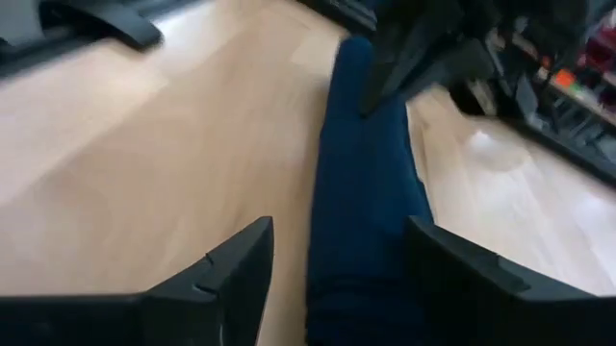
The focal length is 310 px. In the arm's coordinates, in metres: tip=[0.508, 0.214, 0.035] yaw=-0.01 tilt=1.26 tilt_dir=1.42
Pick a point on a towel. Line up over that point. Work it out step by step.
Towel: pixel (366, 212)
Where the gripper would land: (297, 281)
Offset right in the image: about 0.016 m
Offset up in the image: about 0.016 m
Image right, in the arm's axes = (cos(yaw), sin(yaw)) = (cos(-0.01), sin(-0.01)) = (1.000, -0.010)
Image up, in the arm's axes = (-sin(yaw), cos(yaw)) = (0.010, 1.000)
Move = offset right * image right + offset up * image up = 0.016 * (1.000, -0.010) + 0.016 * (0.010, 1.000) = (0.016, 0.016) m
Target = tip + move = (0.508, 0.214) + (0.016, 0.016) = (0.524, 0.230) m
Length of the move = sqrt(0.016^2 + 0.016^2) = 0.023 m
Already lined up (within 0.02 m)? 0.023 >= 0.02, so no
